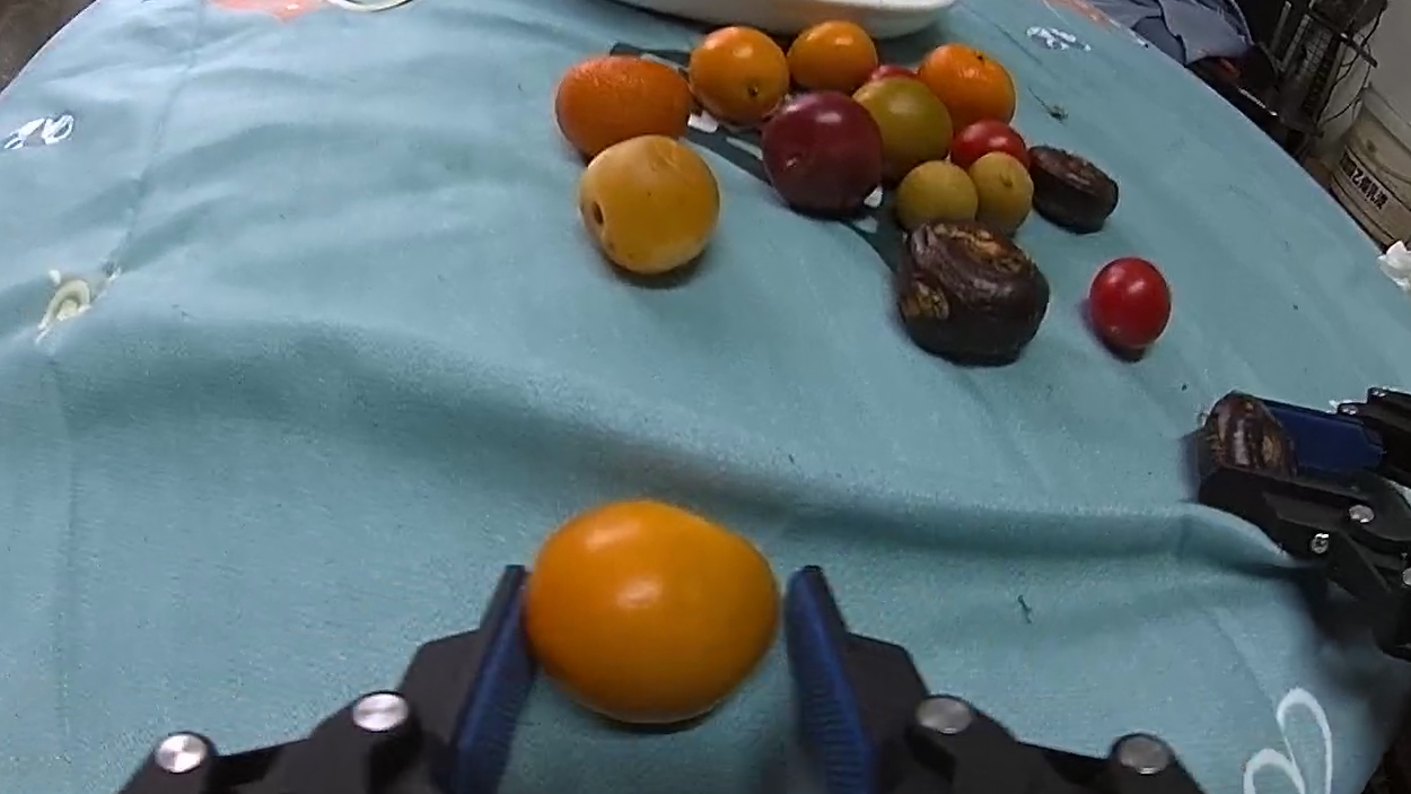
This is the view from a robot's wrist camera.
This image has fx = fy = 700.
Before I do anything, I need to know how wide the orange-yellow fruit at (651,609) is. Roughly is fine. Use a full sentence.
To grasp the orange-yellow fruit at (651,609), the gripper must open about 4 cm.
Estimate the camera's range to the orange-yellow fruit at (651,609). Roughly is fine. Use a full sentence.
In camera coordinates, the orange-yellow fruit at (651,609) has a depth of 9 cm.
